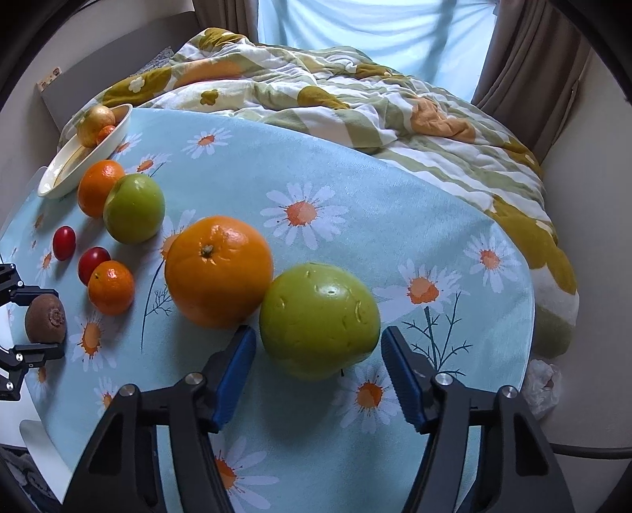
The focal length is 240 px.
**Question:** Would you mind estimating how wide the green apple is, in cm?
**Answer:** 5.0

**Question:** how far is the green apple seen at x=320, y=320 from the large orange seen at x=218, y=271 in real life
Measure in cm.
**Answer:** 4.8

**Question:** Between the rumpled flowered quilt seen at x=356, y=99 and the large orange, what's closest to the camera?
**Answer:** large orange

